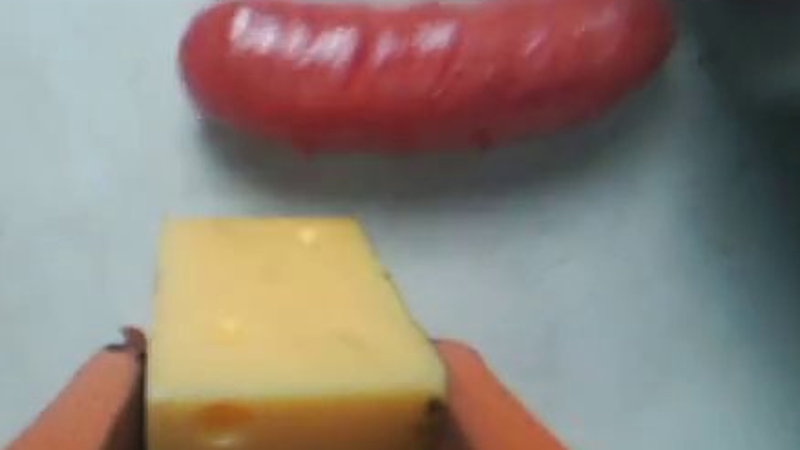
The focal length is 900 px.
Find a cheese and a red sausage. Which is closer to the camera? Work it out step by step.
Cheese: pixel (298, 385), depth ≈ 10.0 cm
Red sausage: pixel (435, 74), depth ≈ 16.2 cm
Compare the depths: 10.0 < 16.2
Closer to the camera: cheese
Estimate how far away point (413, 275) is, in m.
0.189
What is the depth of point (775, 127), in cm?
19.6
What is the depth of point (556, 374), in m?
0.189
